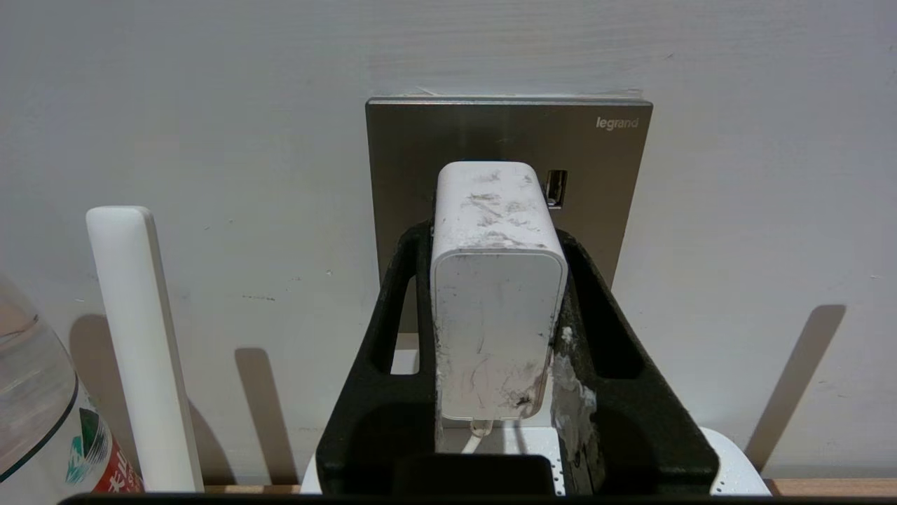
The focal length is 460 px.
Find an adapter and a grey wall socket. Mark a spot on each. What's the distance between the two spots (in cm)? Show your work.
Adapter: at (498, 294), depth ≈ 9.9 cm
Grey wall socket: at (609, 160), depth ≈ 14.8 cm
Offset across the image ≈ 5.7 cm
Depth offset = 14.8 − 9.9 = 4.9 cm
Total distance = √(offset across the image² + depth offset²) = √(5.7² + 4.9²) = 7.5 cm
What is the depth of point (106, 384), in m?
0.20
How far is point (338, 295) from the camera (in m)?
0.18
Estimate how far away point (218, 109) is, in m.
0.15
